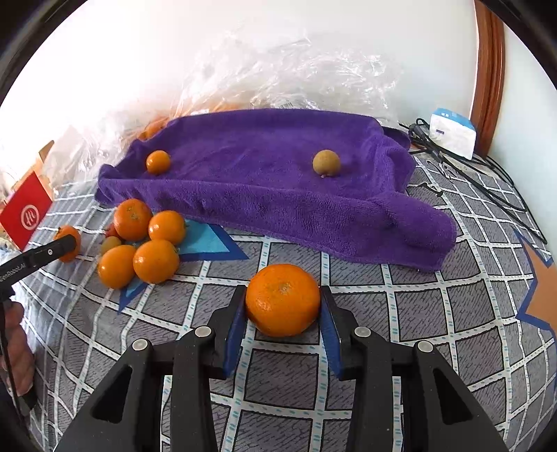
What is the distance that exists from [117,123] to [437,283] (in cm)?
56.9

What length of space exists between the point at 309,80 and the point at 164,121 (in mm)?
318

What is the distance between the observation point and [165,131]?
0.943 ft

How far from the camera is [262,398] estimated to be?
0.087m

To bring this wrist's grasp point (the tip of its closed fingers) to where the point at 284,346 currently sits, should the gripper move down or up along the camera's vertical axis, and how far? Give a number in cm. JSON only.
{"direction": "down", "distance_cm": 2.4}

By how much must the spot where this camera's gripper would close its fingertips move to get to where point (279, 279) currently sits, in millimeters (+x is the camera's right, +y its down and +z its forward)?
(-3, -16, -25)

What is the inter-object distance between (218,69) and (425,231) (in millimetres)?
444

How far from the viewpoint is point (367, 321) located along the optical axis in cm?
11.2

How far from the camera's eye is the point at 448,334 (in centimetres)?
9.5

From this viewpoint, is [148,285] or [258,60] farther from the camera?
[258,60]

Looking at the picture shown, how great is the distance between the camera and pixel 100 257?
156 millimetres

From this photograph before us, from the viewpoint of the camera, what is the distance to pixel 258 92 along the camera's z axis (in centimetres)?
34.4

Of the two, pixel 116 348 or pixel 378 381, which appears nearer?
pixel 378 381

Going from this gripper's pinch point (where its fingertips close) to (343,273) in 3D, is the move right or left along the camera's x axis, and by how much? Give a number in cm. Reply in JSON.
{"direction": "right", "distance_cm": 3.9}

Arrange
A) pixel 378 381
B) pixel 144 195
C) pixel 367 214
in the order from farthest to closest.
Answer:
pixel 144 195 → pixel 367 214 → pixel 378 381

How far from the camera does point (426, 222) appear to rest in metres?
0.113

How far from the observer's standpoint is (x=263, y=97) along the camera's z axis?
32.6cm

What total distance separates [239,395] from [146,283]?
10.9 centimetres

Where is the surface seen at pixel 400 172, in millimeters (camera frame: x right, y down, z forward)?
(109, -60, 171)

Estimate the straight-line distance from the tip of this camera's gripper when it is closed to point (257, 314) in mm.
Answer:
35

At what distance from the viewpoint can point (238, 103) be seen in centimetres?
34.7

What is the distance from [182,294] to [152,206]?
0.350 ft

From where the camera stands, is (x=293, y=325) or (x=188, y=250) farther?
(x=188, y=250)

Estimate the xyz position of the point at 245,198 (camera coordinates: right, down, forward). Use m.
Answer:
(-0.026, -0.027, 0.148)

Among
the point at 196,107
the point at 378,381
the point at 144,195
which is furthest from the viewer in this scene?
the point at 196,107

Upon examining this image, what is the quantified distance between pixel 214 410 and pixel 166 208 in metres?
0.170

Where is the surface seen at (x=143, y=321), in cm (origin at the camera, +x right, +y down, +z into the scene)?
(-9.6, 5.9, 11.7)
